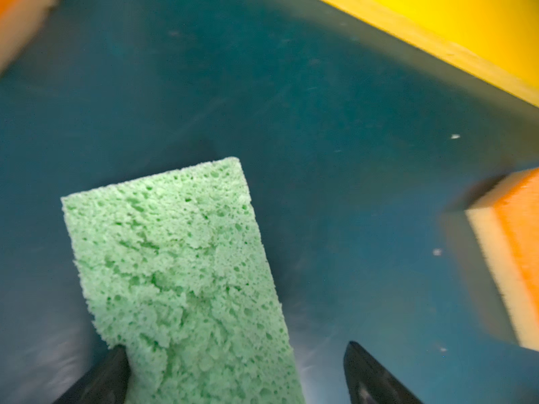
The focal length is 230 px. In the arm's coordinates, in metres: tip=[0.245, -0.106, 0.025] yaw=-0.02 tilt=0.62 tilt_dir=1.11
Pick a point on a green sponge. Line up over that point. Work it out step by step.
Green sponge: at (177, 273)
Going straight down, the gripper lands at: (234, 356)
Error right in the image ≈ -0.024 m
Error up in the image ≈ 0.033 m
Image right, in the arm's axes = (cos(yaw), sin(yaw)) = (cos(-0.02), sin(-0.02)) = (1.000, -0.020)
Image up, in the arm's axes = (-sin(yaw), cos(yaw)) = (0.020, 1.000)
Move = error right × image right + error up × image up = -0.024 × (1.000, -0.020) + 0.033 × (0.020, 1.000) = (-0.023, 0.033) m
New position = tip + move = (0.245, -0.106) + (-0.023, 0.033) = (0.222, -0.073) m
Length of the move = √((-0.023)² + 0.033²) = 0.040 m
Lined up to begin with (within 0.02 m)? 0.040 ≥ 0.02, so no
